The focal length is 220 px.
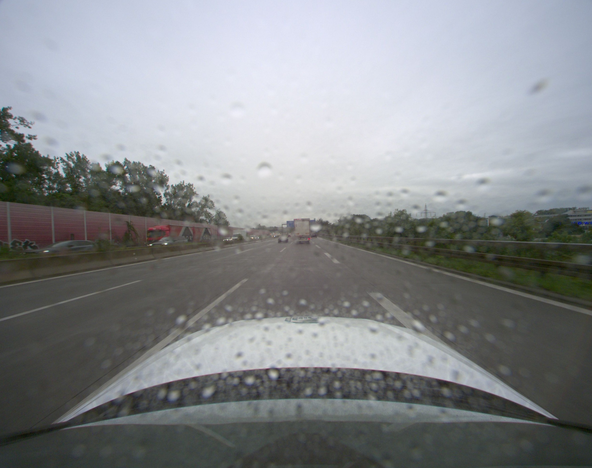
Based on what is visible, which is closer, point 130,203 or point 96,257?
point 96,257

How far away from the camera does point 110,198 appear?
4601 cm

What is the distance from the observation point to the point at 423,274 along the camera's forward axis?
7.86 m

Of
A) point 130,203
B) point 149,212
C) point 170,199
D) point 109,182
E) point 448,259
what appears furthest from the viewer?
point 170,199

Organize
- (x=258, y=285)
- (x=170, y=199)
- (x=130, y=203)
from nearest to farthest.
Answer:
(x=258, y=285)
(x=130, y=203)
(x=170, y=199)

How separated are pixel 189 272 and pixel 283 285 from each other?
493cm

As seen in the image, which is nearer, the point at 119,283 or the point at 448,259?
the point at 119,283

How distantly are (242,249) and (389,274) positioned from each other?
1853cm

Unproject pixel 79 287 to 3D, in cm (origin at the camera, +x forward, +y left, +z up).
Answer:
(700, 697, -170)

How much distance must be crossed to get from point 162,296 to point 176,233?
3738 centimetres

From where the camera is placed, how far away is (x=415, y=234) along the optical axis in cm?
2345

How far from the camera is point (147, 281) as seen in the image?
7.53 m

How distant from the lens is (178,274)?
8951mm

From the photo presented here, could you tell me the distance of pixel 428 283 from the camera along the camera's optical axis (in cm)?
648

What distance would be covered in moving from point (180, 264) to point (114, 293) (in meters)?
6.64

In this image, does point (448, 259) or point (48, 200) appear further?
point (48, 200)

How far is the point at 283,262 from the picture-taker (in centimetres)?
1187

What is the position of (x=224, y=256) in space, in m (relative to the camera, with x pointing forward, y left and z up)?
(16.69, 5.73, -1.77)

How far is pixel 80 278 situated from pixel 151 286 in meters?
4.39

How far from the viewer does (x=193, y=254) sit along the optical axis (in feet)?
65.5

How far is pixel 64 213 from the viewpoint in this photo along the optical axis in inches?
1140

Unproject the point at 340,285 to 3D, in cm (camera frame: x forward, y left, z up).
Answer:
(630, -115, -149)

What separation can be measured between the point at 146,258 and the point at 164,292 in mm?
11077
